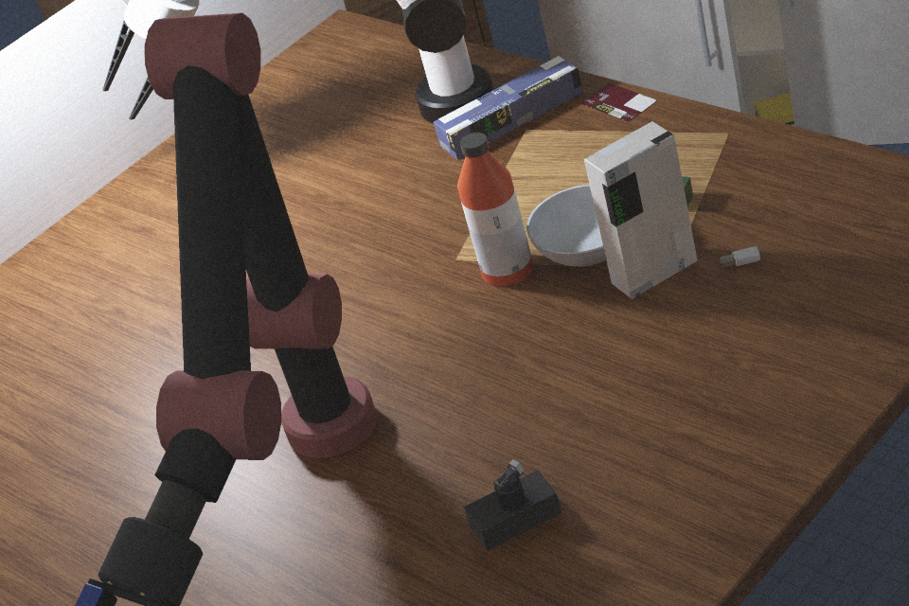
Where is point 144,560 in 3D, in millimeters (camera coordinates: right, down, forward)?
(-256, 212, 1530)

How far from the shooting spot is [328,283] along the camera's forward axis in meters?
1.91

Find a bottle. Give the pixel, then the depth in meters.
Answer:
(492, 215), 2.086 meters

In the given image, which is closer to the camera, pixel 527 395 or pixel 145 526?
pixel 145 526

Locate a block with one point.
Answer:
(516, 522)

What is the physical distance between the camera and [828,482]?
1.80 meters

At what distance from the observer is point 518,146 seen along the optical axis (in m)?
2.37

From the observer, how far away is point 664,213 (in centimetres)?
204.3

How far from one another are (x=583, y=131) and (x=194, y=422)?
3.043ft

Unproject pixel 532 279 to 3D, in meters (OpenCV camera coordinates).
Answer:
(0.090, -0.027, 2.147)

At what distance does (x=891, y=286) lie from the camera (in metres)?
2.00

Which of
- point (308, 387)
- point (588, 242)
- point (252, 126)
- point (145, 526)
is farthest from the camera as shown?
point (588, 242)

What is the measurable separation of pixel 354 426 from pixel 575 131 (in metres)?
0.59

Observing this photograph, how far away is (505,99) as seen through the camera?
238.5cm

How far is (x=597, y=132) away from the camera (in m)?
2.35

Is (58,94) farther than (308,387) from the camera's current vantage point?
Yes

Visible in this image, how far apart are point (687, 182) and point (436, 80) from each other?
411mm

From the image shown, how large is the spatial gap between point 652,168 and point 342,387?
16.12 inches

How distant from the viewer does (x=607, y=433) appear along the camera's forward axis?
191.9 cm
